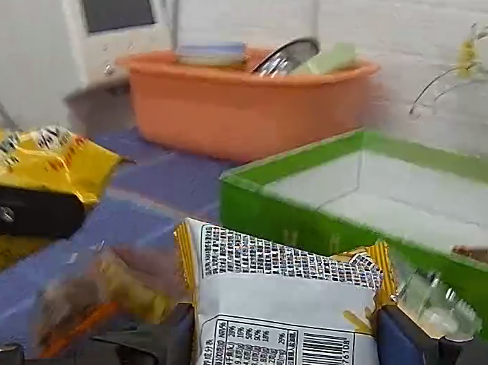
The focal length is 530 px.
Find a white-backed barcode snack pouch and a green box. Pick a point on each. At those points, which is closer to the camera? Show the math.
White-backed barcode snack pouch: at (285, 316), depth ≈ 13.0 cm
Green box: at (356, 188), depth ≈ 57.3 cm
Depths: 13.0 < 57.3
Closer to the camera: white-backed barcode snack pouch
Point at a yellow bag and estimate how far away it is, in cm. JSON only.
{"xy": [41, 160], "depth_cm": 20.2}
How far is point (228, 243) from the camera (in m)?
0.14
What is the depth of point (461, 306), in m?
0.25
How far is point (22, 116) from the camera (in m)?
0.88
